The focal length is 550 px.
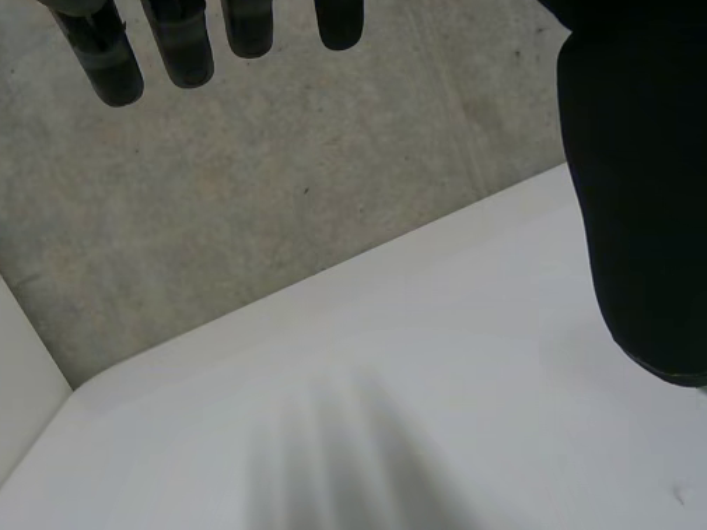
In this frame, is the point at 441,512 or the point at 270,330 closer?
the point at 441,512

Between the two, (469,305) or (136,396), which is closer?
(469,305)

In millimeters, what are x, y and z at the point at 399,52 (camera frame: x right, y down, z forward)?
(55, -255, 652)

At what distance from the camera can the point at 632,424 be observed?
0.797ft

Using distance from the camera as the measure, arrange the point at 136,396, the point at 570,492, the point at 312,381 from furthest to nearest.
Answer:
1. the point at 136,396
2. the point at 312,381
3. the point at 570,492

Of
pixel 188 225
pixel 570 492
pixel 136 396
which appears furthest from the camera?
pixel 188 225

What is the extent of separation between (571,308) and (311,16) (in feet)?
1.49

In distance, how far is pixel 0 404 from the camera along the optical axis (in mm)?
526

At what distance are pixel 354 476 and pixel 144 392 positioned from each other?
1.098ft

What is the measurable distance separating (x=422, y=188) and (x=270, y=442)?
417mm

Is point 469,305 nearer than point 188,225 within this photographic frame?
Yes

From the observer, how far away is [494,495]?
9.33 inches

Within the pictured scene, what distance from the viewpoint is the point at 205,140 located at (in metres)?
0.64

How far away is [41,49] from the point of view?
0.59 m

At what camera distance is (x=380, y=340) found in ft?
1.45

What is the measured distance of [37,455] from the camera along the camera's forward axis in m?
0.51

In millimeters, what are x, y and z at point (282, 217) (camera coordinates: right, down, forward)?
(-87, -58, 673)

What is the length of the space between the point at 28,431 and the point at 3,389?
48 millimetres

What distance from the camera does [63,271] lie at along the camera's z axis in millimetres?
645

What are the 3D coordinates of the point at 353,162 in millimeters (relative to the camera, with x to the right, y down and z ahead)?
(0, -125, 672)

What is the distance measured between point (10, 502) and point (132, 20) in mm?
487

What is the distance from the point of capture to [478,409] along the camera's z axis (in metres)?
0.30

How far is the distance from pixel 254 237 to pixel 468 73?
0.33m
